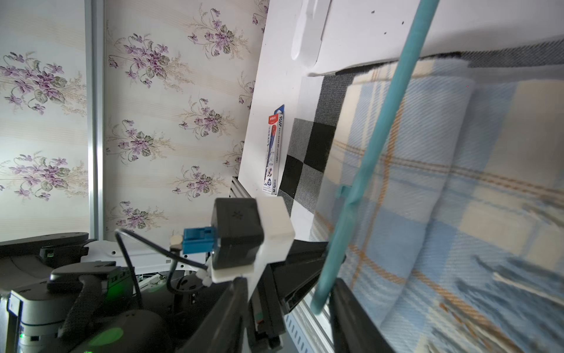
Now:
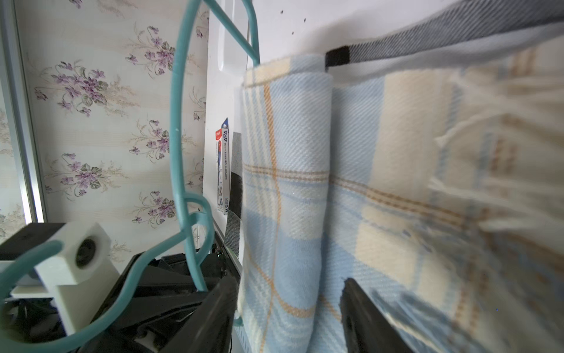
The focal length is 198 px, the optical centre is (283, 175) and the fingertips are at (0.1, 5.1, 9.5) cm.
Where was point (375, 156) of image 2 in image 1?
[494, 148]
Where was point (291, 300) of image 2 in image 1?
[390, 268]
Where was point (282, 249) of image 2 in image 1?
[387, 226]
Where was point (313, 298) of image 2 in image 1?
[410, 267]
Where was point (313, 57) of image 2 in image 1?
[460, 63]
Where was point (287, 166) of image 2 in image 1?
[411, 155]
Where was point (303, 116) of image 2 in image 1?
[443, 115]
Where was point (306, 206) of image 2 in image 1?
[426, 192]
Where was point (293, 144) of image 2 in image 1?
[424, 137]
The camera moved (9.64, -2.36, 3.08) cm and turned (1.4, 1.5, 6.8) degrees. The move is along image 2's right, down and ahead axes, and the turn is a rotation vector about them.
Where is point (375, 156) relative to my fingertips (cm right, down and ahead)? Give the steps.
Match in image 1: (494, 148)
Lens distortion: small
Without the rotation = (494, 148) rotated by (-1.4, -1.5, -6.8) degrees = (478, 130)
Parallax in x = 478 - 375 = 103 px
Pixels from centre = 478 - 283 = 195 px
Depth = (focal length · move right - pixels from centre · move ahead) / parallax = (198 · 9.64 - 195 · 3.08) / 103 = (1908.72 - 600.6) / 103 = 1308.12 / 103 = 12.7 cm
Right of the camera = (x - centre x) · depth / focal length = (375 - 283) · 12.7 / 198 = 5.9 cm
Down from the camera = (y - centre y) · depth / focal length = (156 - 175) · 12.7 / 198 = -1.2 cm
Offset = (right, down, depth) - fingertips = (5.9, -1.2, 12.7) - (0.1, 5.1, 9.5) = (5.8, -6.3, 3.2) cm
Is that point where the fingertips would close? no
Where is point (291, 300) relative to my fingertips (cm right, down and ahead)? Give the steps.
Match in image 1: (390, 268)
Lens distortion: small
Without the rotation = (390, 268) rotated by (-1.4, -1.5, -6.8) degrees = (395, 260)
Parallax in x = 395 - 291 = 104 px
Pixels from centre = 395 - 283 = 112 px
Depth = (focal length · move right - pixels from centre · move ahead) / parallax = (198 · 9.64 - 112 · 3.08) / 104 = (1908.72 - 344.96) / 104 = 1563.76 / 104 = 15.0 cm
Right of the camera ≈ 0.6 cm
Down from the camera ≈ 8.8 cm
Offset = (right, down, depth) - fingertips = (0.6, 8.8, 15.0) - (0.1, 5.1, 9.5) = (0.5, 3.7, 5.5) cm
Is that point where the fingertips would close? no
